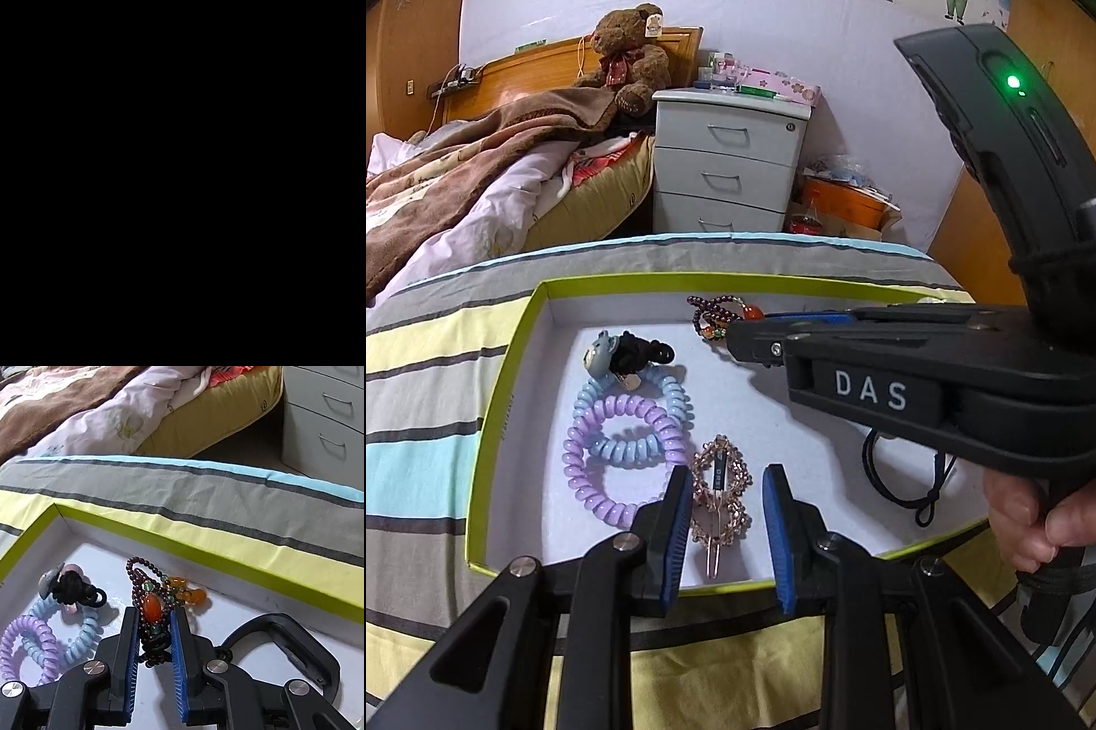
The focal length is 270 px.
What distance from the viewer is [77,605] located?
15.5cm

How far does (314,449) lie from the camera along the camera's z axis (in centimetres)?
80.6

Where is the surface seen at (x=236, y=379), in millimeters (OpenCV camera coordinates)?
(172, -488, 656)

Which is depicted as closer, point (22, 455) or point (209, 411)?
point (22, 455)

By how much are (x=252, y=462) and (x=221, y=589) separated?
0.943 m

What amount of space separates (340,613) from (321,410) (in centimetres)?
82.3

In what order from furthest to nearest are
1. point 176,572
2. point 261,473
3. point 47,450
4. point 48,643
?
point 47,450
point 261,473
point 176,572
point 48,643

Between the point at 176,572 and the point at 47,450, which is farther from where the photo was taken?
the point at 47,450

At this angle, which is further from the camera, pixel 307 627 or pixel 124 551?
pixel 124 551

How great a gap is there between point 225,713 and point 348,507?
0.179m

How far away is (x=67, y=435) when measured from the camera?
0.437 metres

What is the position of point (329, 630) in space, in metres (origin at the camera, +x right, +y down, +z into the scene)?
(0.080, 0.043, 0.122)

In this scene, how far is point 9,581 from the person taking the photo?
0.521 ft

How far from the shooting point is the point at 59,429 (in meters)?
0.446

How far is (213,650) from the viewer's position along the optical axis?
9.3 cm

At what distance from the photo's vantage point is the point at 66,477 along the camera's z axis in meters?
0.250

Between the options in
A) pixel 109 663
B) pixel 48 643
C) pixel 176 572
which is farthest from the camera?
pixel 176 572

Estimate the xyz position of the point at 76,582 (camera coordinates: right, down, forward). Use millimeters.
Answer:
(-60, 20, 143)

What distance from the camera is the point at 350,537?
0.527 ft

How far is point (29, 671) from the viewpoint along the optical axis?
13.3cm

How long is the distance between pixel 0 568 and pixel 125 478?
0.132 metres

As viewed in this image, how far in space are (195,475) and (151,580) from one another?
11.6 cm

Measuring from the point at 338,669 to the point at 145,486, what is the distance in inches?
7.53
